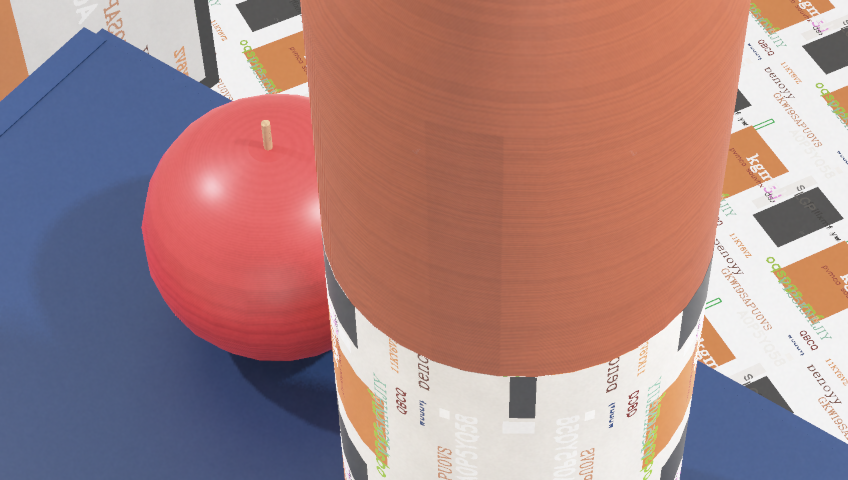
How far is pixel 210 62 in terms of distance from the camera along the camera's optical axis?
3.542 ft

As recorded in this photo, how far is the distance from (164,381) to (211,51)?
474mm

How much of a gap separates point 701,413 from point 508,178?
0.25 m

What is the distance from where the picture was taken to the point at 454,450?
1.520 feet

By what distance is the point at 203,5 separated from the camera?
1047mm

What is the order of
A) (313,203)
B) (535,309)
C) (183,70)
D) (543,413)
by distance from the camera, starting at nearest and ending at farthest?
(535,309) < (543,413) < (313,203) < (183,70)

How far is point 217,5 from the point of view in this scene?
8.010 feet

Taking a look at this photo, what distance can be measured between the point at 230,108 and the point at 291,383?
8.6 centimetres

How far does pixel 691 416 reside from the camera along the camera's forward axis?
24.10 inches

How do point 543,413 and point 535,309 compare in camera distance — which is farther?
point 543,413

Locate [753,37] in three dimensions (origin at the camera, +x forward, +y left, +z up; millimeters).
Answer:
(2394, -380, 234)

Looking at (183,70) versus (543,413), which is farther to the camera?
(183,70)

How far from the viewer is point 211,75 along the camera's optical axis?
1087 mm

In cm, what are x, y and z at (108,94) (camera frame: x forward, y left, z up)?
(69.5, 10.6, 4.9)

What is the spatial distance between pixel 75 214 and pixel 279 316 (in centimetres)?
11.2

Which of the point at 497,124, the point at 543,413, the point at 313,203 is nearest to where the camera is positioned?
the point at 497,124

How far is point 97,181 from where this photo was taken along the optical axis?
0.67 m

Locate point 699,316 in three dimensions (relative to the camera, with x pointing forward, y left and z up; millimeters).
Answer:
(463, -62, -17)

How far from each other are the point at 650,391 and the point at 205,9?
2.070 ft

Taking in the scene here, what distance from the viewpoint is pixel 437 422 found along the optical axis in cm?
45.7

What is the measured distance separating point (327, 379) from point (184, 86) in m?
0.13

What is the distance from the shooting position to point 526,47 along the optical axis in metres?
0.37

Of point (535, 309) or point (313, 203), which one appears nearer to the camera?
point (535, 309)
